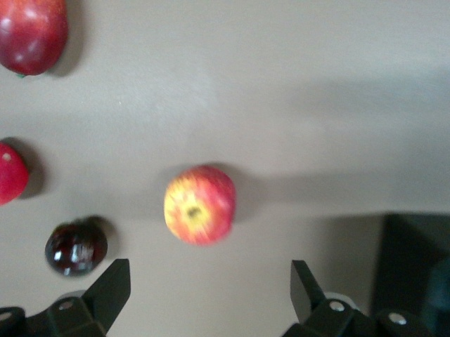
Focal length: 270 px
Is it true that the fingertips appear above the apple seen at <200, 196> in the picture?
no
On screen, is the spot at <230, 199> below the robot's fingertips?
no
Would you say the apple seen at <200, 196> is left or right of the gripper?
left
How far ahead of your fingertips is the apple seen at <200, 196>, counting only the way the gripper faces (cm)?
7.6
